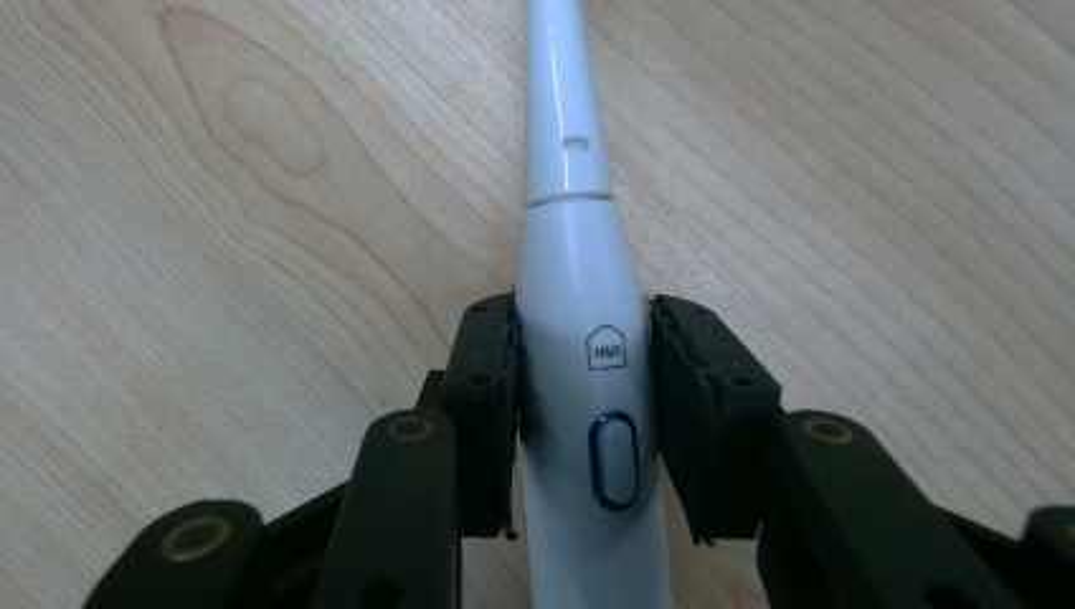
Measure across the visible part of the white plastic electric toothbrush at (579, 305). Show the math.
Actual size ≈ 2.0 cm
Endpoints: (519, 310), (643, 301)
Size in the image = √((643 - 519)² + (310 - 301)²) = 124 px
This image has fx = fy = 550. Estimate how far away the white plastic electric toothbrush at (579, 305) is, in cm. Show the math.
Distance from the camera = focal length × actual size / size in the image = 550 × 2.0 / 124 = 8.9 cm
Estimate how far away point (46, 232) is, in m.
0.112
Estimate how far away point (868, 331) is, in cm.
11.0
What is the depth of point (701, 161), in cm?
10.9
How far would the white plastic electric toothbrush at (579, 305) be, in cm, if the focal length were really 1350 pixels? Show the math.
Distance from the camera = focal length × actual size / size in the image = 1350 × 2.0 / 124 = 21.8 cm
